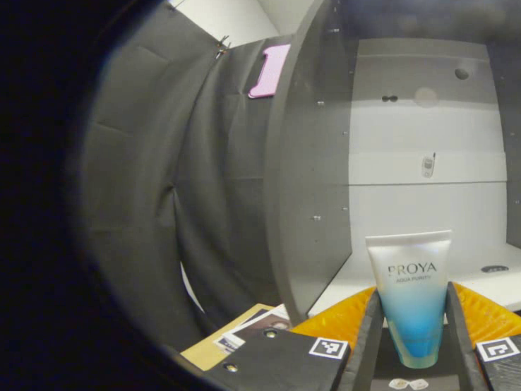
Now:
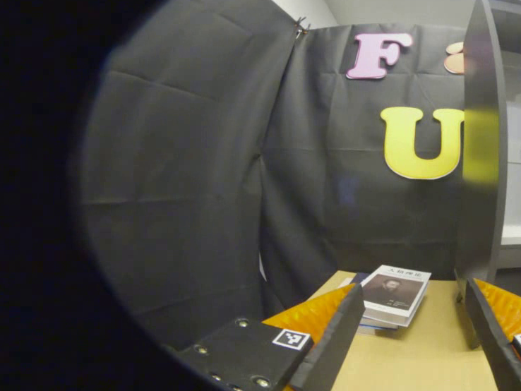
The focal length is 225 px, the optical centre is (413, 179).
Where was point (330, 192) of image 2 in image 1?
[231, 225]
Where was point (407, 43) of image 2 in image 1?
hidden
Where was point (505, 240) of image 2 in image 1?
hidden
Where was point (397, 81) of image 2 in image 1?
hidden
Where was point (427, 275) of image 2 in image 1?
hidden
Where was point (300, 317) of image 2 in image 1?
on the gripper
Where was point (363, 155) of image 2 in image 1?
[257, 184]
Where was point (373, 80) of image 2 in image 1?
[273, 97]
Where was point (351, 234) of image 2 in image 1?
[257, 271]
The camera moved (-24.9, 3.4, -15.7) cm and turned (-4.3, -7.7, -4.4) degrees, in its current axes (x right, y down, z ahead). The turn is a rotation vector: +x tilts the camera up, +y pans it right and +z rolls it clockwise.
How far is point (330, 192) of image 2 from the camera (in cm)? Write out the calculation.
Match in image 1: (231, 225)
Lens distortion: too large to triangulate
Depth ~ 86.2 cm
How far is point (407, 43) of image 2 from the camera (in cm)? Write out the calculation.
Match in image 1: hidden, so can't triangulate
Depth ~ 93.5 cm
